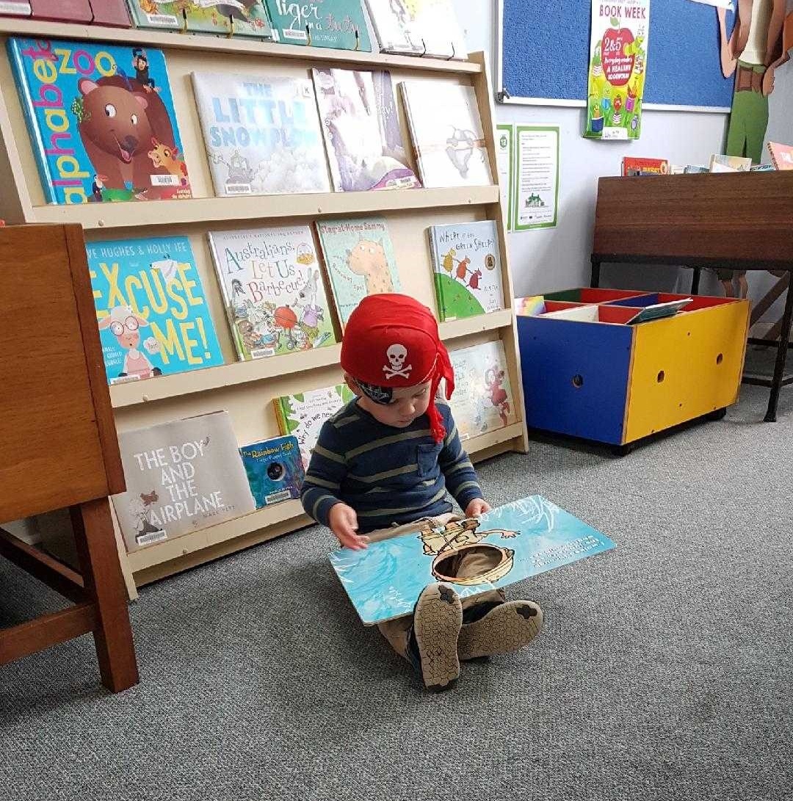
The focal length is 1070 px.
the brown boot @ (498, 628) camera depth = 5.3 feet
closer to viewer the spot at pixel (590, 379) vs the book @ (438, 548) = the book @ (438, 548)
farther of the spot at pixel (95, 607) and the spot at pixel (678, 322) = the spot at pixel (678, 322)
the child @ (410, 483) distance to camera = 6.0 feet
